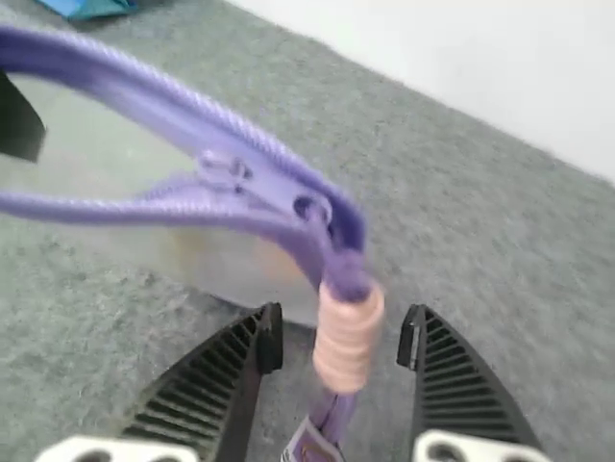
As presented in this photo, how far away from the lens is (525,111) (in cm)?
40.3

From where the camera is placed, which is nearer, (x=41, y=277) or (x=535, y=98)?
(x=41, y=277)

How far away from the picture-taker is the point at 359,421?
254 millimetres

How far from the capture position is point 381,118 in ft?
1.328

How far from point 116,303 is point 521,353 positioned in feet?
0.872

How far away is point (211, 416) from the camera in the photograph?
87mm

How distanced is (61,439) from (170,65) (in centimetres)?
32.1

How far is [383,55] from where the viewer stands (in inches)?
17.81

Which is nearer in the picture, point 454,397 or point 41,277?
point 454,397

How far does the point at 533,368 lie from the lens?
0.284 m

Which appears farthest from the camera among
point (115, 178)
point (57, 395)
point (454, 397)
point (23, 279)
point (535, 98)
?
point (535, 98)

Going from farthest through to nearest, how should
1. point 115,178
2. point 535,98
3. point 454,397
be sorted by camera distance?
point 535,98, point 115,178, point 454,397

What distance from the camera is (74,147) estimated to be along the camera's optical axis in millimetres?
341

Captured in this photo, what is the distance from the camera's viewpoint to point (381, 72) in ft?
1.454

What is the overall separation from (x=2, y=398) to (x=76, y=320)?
0.055 metres

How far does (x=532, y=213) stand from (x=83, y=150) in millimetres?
365

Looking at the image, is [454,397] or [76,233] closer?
[454,397]

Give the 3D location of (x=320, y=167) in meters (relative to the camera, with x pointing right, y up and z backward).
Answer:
(0.003, 0.053, -0.362)

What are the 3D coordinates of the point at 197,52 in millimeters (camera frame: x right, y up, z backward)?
(-116, 175, -425)

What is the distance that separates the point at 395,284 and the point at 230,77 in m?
0.251

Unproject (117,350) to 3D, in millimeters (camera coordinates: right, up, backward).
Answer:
(-119, -71, -261)

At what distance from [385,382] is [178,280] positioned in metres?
0.150

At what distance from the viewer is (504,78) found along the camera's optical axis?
15.55 inches
